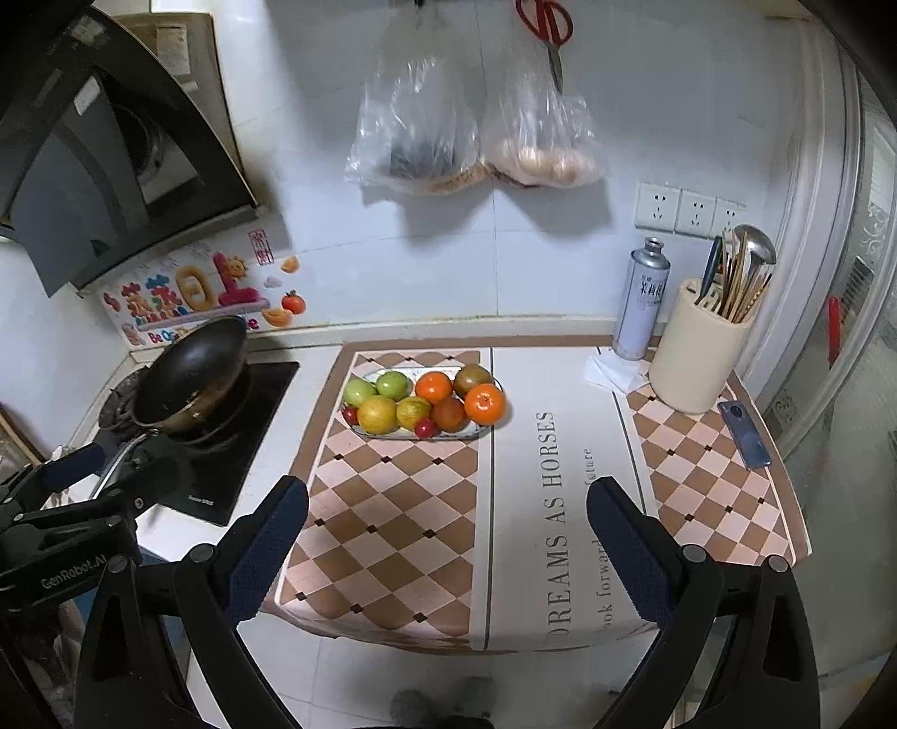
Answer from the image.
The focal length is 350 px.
Query: How far is the fruit plate located at [471, 431] away from the cream utensil holder located at [699, 347]? Use metres.
Result: 0.396 meters.
Query: How distant is the spray can located at [649, 267] from the orange located at [484, 403]? Use metres.
Result: 0.371 meters.
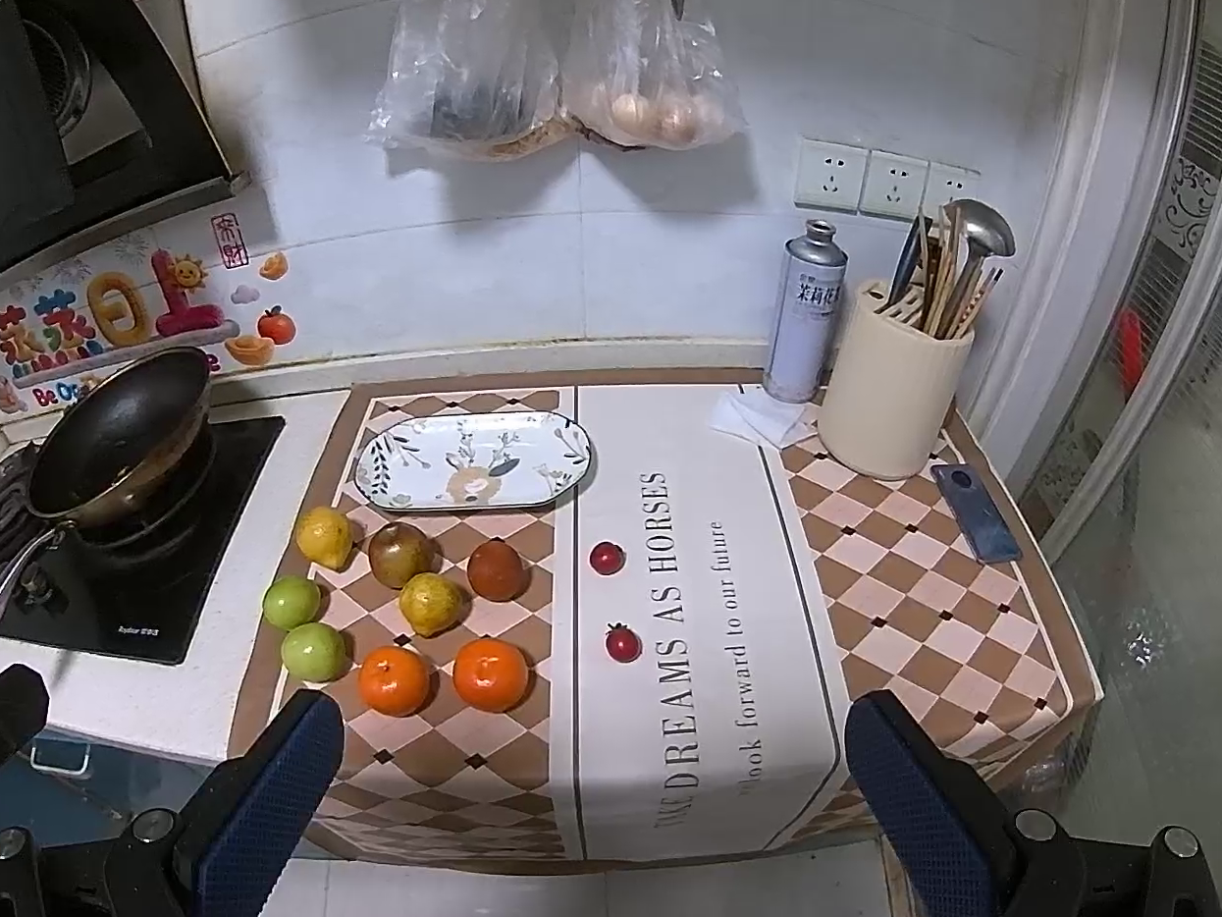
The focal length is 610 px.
Query: How far is the orange located at [491, 675] away from the shallow plate located at [486, 458]? Use metres.
Result: 0.301 meters.
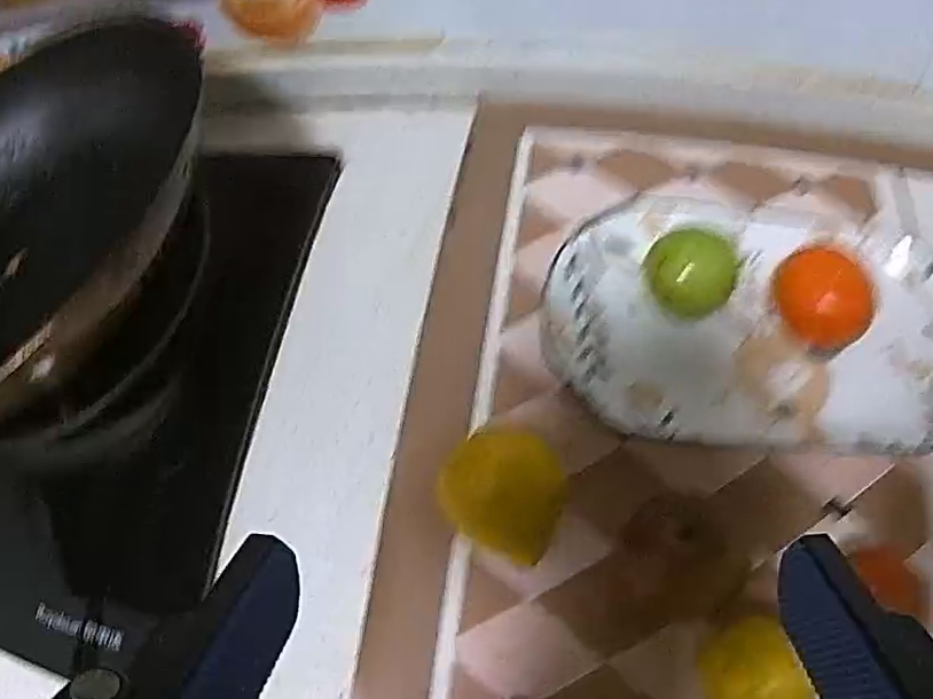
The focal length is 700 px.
Query: How far is the black stove located at [61, 564] away from the yellow lemon located at [501, 487]? Use metres.
Result: 0.282 meters.
